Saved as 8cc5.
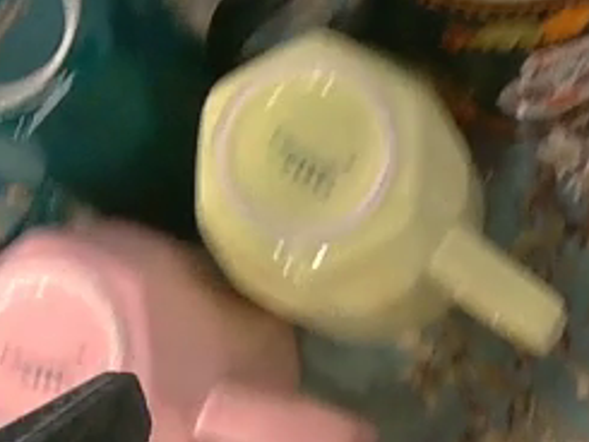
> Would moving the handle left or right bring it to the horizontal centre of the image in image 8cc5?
left
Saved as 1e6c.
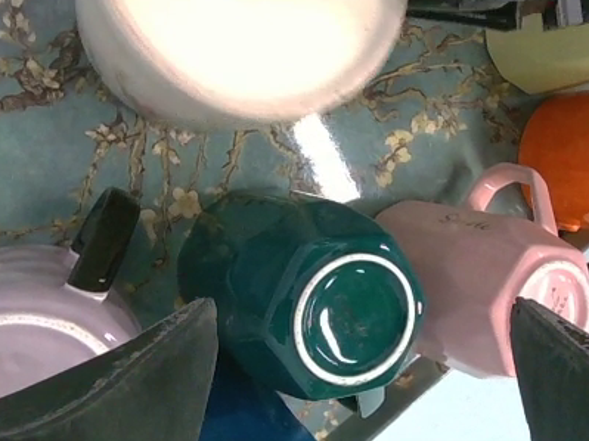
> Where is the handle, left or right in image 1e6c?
left
